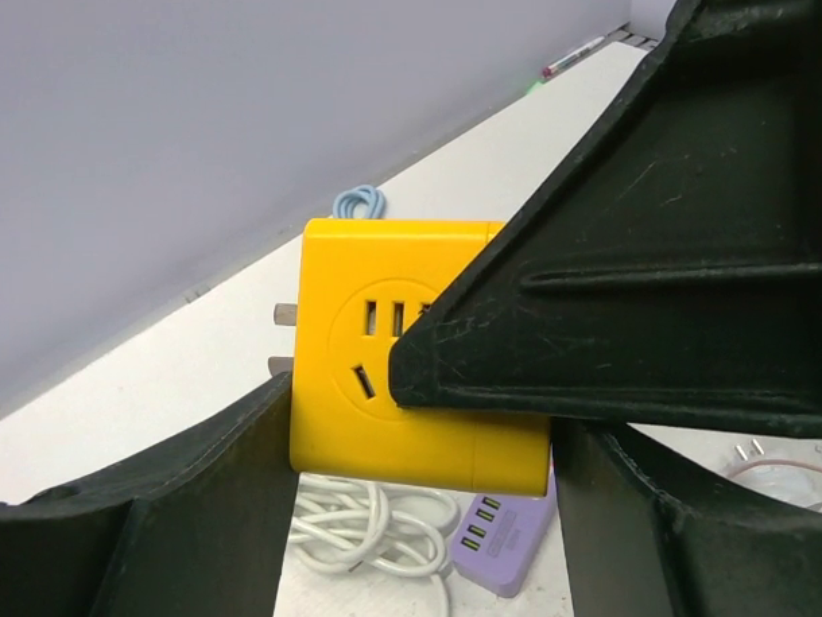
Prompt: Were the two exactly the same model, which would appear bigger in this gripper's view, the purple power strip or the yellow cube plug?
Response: The yellow cube plug

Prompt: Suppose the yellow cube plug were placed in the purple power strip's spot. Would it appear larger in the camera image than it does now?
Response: No

